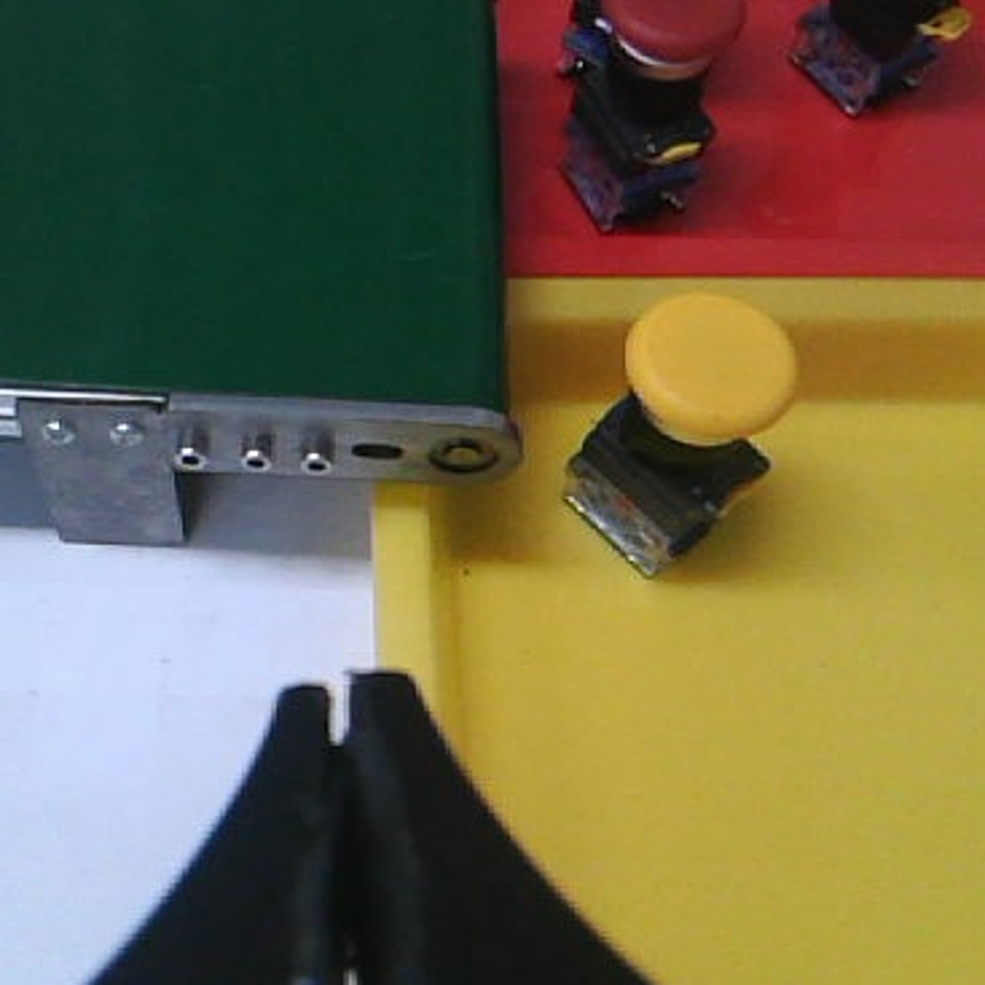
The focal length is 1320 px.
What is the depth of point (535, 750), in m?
0.327
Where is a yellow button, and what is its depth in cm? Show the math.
Location: (709, 366)
Edges: (626, 369), (795, 369)
Size in pixels = 795 - 626 = 169 px
Physical size ≈ 3.7 cm
Distance = focal length × physical size / size in pixels = 1320 × 3.7 / 169 = 28.9 cm
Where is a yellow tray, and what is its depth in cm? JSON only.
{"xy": [860, 768], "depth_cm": 32.4}
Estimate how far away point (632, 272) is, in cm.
36.7
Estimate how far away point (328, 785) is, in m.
0.093
